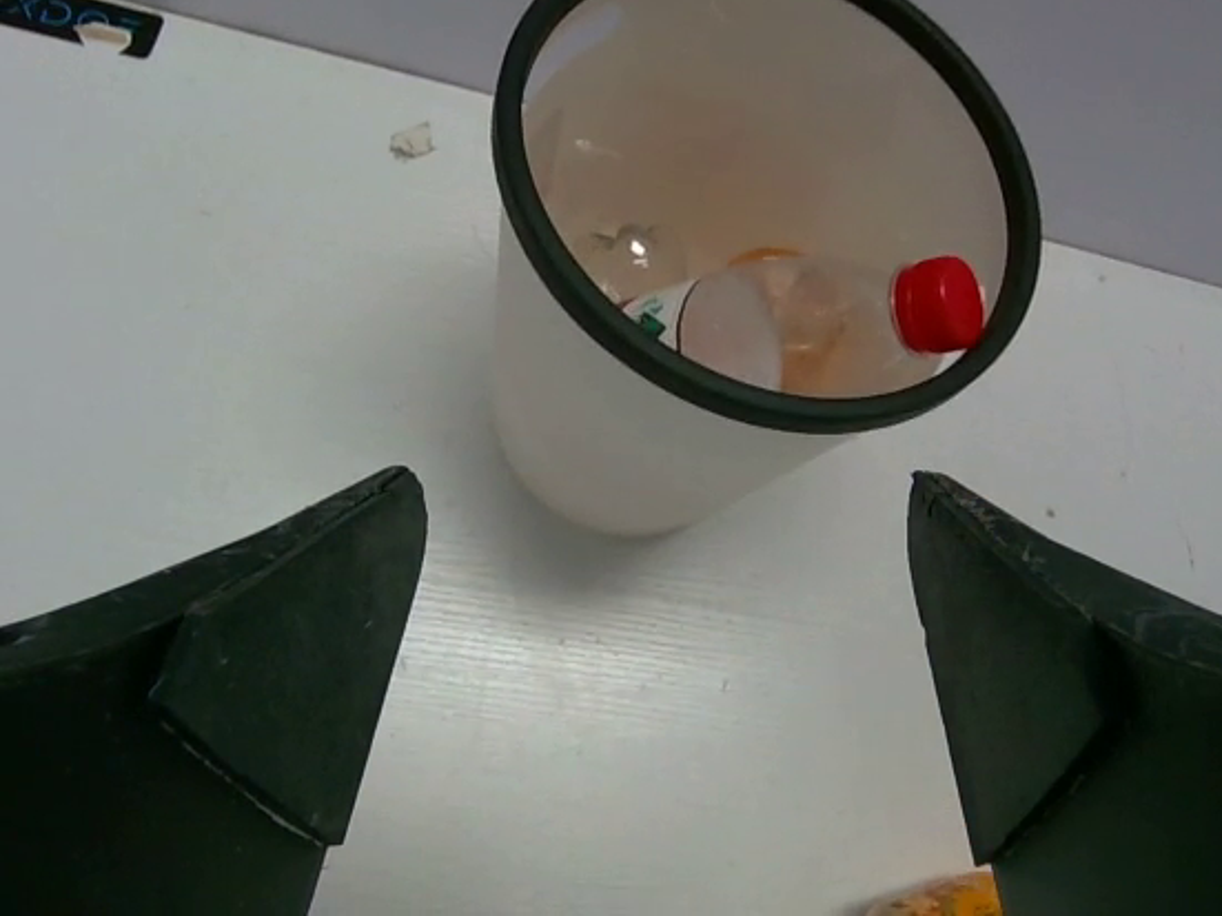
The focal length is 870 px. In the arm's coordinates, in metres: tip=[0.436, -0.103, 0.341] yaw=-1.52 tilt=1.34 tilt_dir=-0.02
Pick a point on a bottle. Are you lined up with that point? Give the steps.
Bottle: at (846, 329)
Going straight down, the gripper lands at: (473, 695)
Offset right in the image ≈ 0.108 m
Offset up in the image ≈ 0.119 m
Image right, in the arm's axes = (cos(yaw), sin(yaw)) = (cos(-1.52), sin(-1.52)) = (0.051, -0.999)
Image up, in the arm's axes = (-sin(yaw), cos(yaw)) = (0.999, 0.051)
Move = offset right × image right + offset up × image up = 0.108 × (0.051, -0.999) + 0.119 × (0.999, 0.051) = (0.124, -0.102) m
Target = tip + move = (0.436, -0.103) + (0.124, -0.102) = (0.560, -0.205) m
Distance to move = √(0.124² + (-0.102)²) = 0.161 m
Lined up (within 0.02 m)? 0.161 ≥ 0.02, so no
